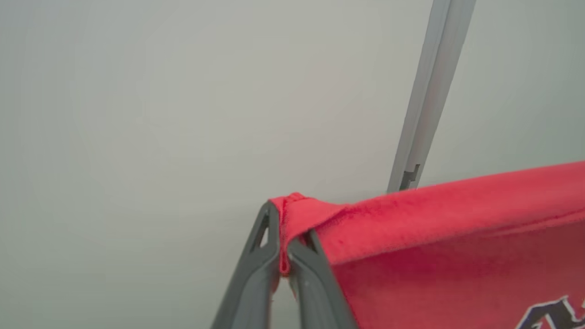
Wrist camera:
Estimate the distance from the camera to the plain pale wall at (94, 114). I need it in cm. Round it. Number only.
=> 28
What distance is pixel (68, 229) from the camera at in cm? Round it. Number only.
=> 32
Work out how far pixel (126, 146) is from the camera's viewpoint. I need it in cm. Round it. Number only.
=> 31
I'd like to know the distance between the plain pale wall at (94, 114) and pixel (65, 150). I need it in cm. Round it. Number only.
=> 5
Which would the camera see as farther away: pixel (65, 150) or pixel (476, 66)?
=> pixel (476, 66)
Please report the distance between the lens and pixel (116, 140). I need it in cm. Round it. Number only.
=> 30
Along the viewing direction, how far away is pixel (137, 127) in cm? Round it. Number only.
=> 30
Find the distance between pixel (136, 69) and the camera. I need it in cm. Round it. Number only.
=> 28
